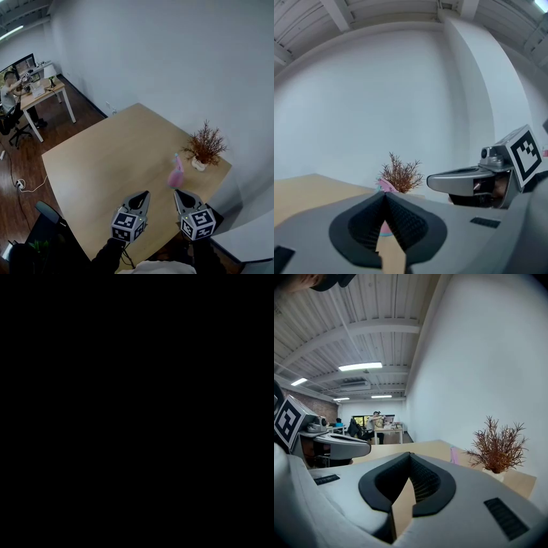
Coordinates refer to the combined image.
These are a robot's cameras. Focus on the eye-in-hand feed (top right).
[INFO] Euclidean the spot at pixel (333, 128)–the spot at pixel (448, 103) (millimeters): 1087
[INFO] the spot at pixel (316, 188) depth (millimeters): 404
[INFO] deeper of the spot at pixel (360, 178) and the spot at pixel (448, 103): spot at pixel (448, 103)
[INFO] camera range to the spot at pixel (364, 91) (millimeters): 825
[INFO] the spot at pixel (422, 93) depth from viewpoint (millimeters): 824
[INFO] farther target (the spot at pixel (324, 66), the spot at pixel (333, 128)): spot at pixel (324, 66)
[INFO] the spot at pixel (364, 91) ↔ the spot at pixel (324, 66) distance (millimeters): 1016
